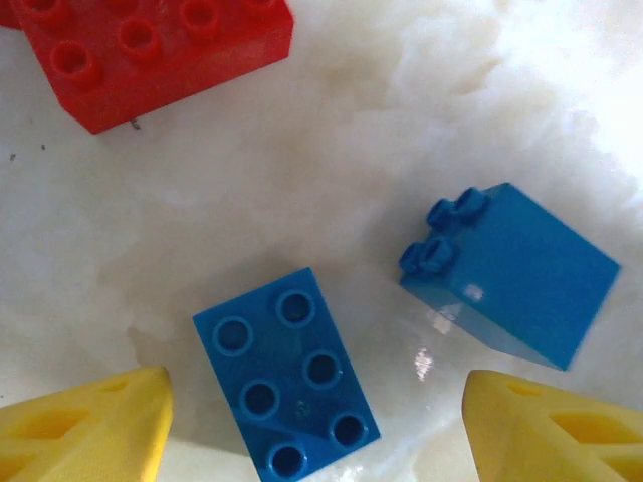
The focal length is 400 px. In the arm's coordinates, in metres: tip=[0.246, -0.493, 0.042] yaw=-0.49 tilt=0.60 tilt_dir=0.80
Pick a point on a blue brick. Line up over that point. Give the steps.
Blue brick: at (286, 386)
Spot straight below the gripper: (315, 385)
Offset right in the picture: about -0.007 m
Offset up in the picture: about 0.000 m
Picture right, in the arm's axes = (cos(yaw), sin(yaw)) = (cos(-0.49), sin(-0.49)) = (0.882, -0.471)
Picture up, in the arm's axes = (-sin(yaw), cos(yaw)) = (0.471, 0.882)
Move = offset right * picture right + offset up * picture up = -0.007 * (0.882, -0.471) + 0.000 * (0.471, 0.882) = (-0.006, 0.003) m
New position = tip + move = (0.246, -0.493) + (-0.006, 0.003) = (0.240, -0.490) m
Length of the move = sqrt((-0.006)^2 + 0.003^2) = 0.007 m
Lined up before moving (within 0.02 m)? 0.007 < 0.02, so yes
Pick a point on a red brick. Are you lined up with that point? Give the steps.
Red brick: at (151, 50)
Spot straight below the gripper: (315, 385)
Offset right in the picture: about -0.041 m
Offset up in the picture: about 0.080 m
Picture right, in the arm's axes = (cos(yaw), sin(yaw)) = (cos(-0.49), sin(-0.49)) = (0.882, -0.471)
Picture up, in the arm's axes = (-sin(yaw), cos(yaw)) = (0.471, 0.882)
Move = offset right * picture right + offset up * picture up = -0.041 * (0.882, -0.471) + 0.080 * (0.471, 0.882) = (0.002, 0.090) m
New position = tip + move = (0.246, -0.493) + (0.002, 0.090) = (0.248, -0.403) m
Length of the move = sqrt(0.002^2 + 0.090^2) = 0.090 m
Lined up (within 0.02 m)? 0.090 >= 0.02, so no
